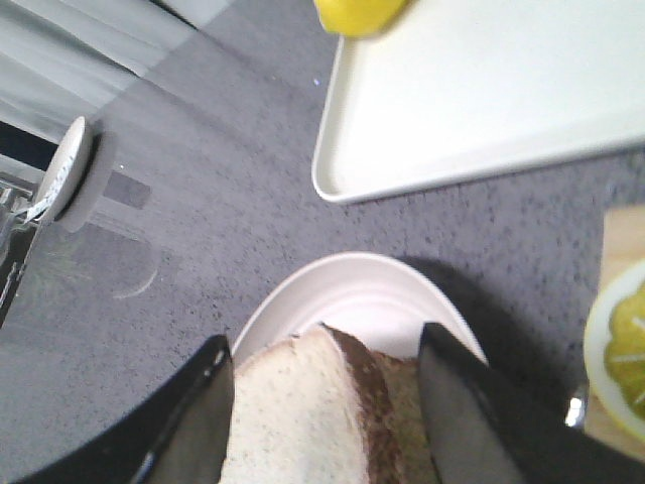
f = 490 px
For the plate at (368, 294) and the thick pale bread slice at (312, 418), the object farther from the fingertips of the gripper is the plate.
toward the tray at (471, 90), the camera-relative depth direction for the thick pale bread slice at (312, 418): farther
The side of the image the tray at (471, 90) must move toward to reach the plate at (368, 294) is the left.
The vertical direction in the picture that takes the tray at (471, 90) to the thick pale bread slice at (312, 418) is down.
